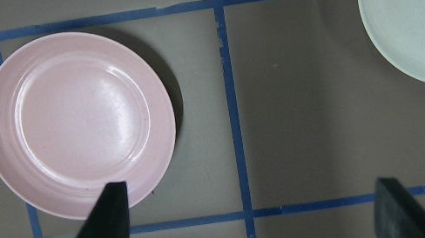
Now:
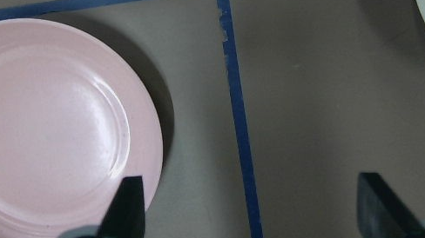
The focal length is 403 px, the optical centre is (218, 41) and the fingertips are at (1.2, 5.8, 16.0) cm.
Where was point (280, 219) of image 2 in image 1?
[264, 182]
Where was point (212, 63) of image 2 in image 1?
[212, 64]
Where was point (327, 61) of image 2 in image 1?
[299, 61]
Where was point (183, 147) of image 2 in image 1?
[190, 127]
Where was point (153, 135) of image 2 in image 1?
[168, 119]
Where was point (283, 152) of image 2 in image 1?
[266, 131]
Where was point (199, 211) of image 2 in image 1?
[202, 176]
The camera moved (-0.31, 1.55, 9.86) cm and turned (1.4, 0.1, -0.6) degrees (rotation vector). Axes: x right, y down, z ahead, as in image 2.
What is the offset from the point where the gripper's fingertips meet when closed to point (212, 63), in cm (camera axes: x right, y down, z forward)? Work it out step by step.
Same point in image 1: (212, 64)
Lens distortion: small, but the point shifts too little to triangulate reliably
Estimated depth ≈ 31.1 cm
Right of the camera = (x − centre x) × depth / focal length = (212 − 218) × 31.1 / 403 = -0.5 cm
Down from the camera = (y − centre y) × depth / focal length = (63 − 41) × 31.1 / 403 = 1.7 cm
From the fingertips = (right, down, depth) − fingertips = (-0.5, 1.7, 31.1) − (1.2, 5.8, 16.0) = (-1.7, -4.1, 15.1) cm
Is that point where the fingertips would close? no
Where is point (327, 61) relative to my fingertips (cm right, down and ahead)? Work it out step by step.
Same point in image 1: (299, 61)
Lens distortion: small
Corrected for the turn = (299, 61) rotated by (-1.4, -0.1, 0.6) degrees = (298, 72)
Parallax in x = 298 − 327 = -29 px
Pixels from centre = 298 − 218 = 80 px
Depth = (focal length × move right − pixels from centre × move ahead) / parallax = (403 × (-0.31) − 80 × 9.86) / (-29) = (-124.93 − 788.8) / (-29) = -913.73 / (-29) = 31.5 cm
Right of the camera = (x − centre x) × depth / focal length = (327 − 218) × 31.5 / 403 = 8.5 cm
Down from the camera = (y − centre y) × depth / focal length = (61 − 41) × 31.5 / 403 = 1.6 cm
From the fingertips = (right, down, depth) − fingertips = (8.5, 1.6, 31.5) − (1.2, 5.8, 16.0) = (7.3, -4.2, 15.5) cm
Is that point where the fingertips would close? no
